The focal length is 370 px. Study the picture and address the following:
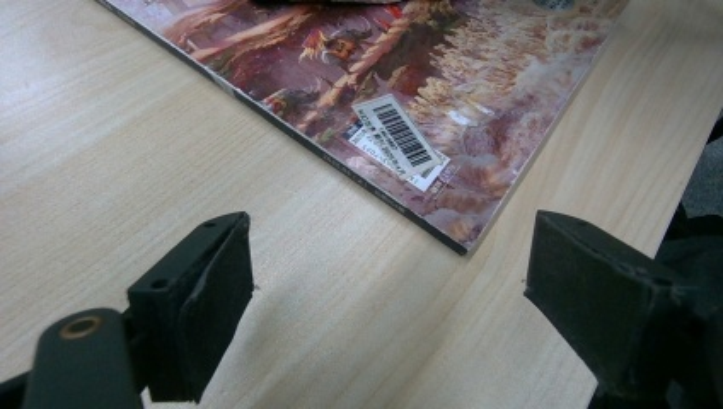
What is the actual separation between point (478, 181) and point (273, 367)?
95 mm

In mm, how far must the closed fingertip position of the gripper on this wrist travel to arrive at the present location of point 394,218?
22

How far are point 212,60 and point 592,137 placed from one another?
0.169 meters

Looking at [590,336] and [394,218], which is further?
[394,218]

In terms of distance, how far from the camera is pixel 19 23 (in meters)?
0.166

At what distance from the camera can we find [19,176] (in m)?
0.131

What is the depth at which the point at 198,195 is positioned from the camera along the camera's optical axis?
13.3 cm

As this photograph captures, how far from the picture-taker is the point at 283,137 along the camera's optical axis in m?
0.149

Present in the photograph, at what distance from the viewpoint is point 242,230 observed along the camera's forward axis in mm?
89

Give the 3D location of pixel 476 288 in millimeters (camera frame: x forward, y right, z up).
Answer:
(126, 39, -29)

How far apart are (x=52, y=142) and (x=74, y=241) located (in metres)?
0.045

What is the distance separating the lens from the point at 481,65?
17.0 centimetres

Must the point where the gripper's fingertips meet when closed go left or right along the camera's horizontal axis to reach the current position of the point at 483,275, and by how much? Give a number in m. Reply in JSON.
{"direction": "right", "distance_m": 0.033}

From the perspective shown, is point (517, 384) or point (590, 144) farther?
point (590, 144)

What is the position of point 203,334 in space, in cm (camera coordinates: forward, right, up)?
(7.0, -3.0, -2.5)

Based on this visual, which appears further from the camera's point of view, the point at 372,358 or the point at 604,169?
the point at 604,169

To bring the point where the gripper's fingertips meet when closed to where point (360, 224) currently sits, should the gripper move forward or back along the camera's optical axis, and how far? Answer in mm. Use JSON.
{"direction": "forward", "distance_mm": 20}

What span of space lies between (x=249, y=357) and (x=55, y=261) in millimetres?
71

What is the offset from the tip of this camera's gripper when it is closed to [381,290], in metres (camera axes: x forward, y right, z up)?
(0.009, -0.003, -0.021)

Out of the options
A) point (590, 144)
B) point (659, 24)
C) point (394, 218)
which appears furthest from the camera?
point (659, 24)

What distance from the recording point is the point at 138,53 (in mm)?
163

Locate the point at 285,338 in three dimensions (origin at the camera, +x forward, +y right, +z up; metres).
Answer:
(0.113, -0.023, -0.041)

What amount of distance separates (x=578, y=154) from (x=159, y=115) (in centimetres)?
17.6

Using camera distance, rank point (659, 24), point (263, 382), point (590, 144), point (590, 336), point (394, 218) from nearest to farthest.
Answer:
point (590, 336) < point (263, 382) < point (394, 218) < point (590, 144) < point (659, 24)

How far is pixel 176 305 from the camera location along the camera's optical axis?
62 millimetres

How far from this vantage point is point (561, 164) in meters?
0.155
